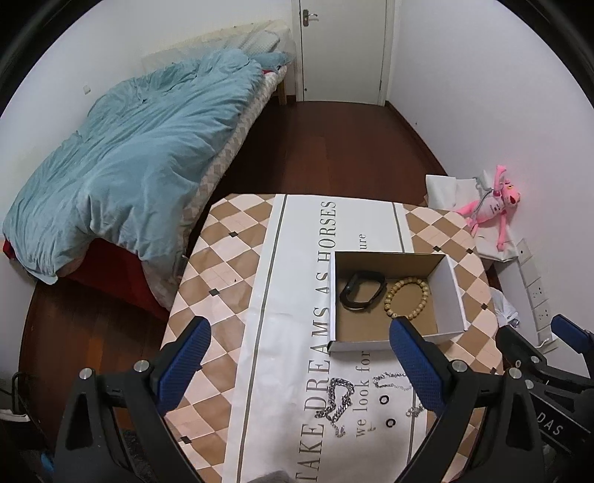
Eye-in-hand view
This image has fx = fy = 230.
the spot at pixel (391, 294) observed depth: 322 millimetres
the spot at pixel (411, 92) depth from viewpoint: 1337 millimetres
direct distance the spot at pixel (420, 170)–the spot at pixel (411, 92): 767 millimetres
camera distance the spot at pixel (420, 170) minus the spot at pixel (243, 220): 845 millimetres
the spot at pixel (368, 144) distance from the spot at pixel (243, 220): 1370 millimetres
further back: the spot at pixel (430, 242) or the spot at pixel (368, 144): the spot at pixel (368, 144)
depth of the spot at pixel (303, 369): 275 millimetres
